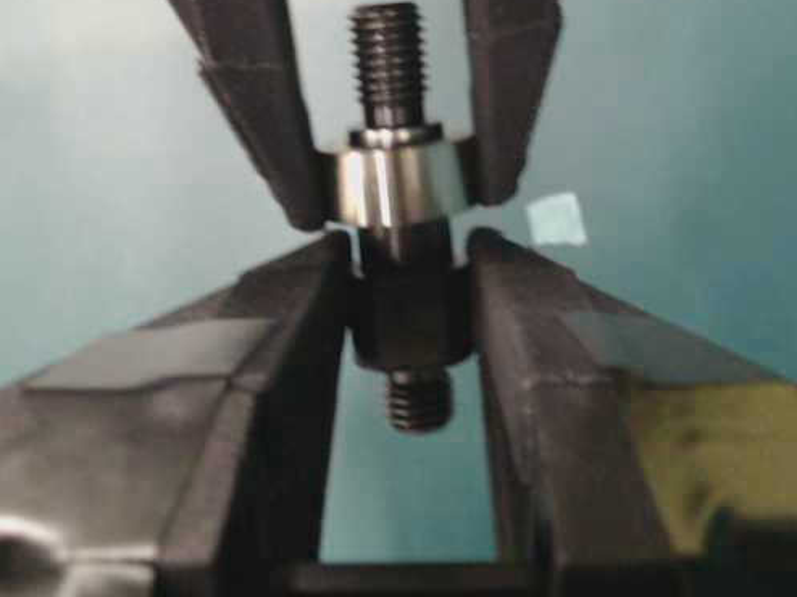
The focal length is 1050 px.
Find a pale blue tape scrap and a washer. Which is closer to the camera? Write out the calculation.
Pale blue tape scrap: at (559, 218), depth ≈ 24.1 cm
Washer: at (392, 186), depth ≈ 14.1 cm
Comparison: 14.1 < 24.1
Answer: washer
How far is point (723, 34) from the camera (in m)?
0.26
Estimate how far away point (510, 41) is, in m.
0.12
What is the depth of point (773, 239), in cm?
23.1
